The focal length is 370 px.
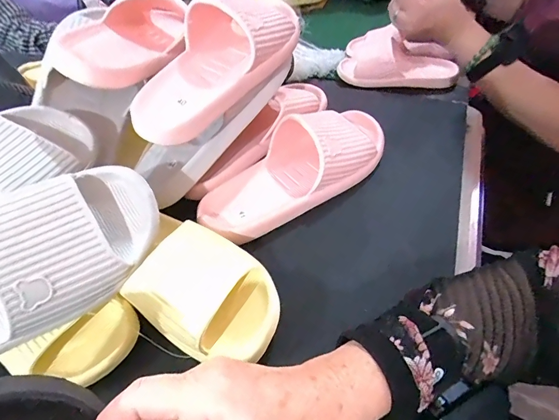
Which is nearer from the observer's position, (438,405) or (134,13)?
(438,405)

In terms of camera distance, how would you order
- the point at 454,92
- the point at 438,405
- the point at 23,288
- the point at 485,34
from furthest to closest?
1. the point at 454,92
2. the point at 485,34
3. the point at 23,288
4. the point at 438,405

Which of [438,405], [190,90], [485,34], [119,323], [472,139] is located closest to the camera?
[438,405]

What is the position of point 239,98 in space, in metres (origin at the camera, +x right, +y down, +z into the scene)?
(-0.046, -0.127, 0.417)

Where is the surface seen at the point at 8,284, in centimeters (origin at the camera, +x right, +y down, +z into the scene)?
(-18.9, 5.2, 25.5)

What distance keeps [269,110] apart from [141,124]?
0.521 feet

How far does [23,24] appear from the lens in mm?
922

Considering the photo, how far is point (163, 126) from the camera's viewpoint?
37.6 cm

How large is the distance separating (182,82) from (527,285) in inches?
14.76

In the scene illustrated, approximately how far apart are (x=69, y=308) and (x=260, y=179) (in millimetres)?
240

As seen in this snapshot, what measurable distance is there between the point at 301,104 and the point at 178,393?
0.391m

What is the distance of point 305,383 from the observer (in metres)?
0.206

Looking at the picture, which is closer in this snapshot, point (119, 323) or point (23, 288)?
point (23, 288)

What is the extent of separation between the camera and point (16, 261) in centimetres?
26.0

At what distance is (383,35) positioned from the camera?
839mm

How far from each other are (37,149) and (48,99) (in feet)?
0.353

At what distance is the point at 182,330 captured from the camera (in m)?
0.300

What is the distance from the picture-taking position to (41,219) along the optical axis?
277 millimetres

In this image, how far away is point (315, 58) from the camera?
2.852 ft

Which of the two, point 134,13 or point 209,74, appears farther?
point 134,13

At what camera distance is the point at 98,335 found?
1.087 feet

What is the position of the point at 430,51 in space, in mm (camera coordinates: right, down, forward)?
(323, -338, 780)

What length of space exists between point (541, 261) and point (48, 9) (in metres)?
1.273
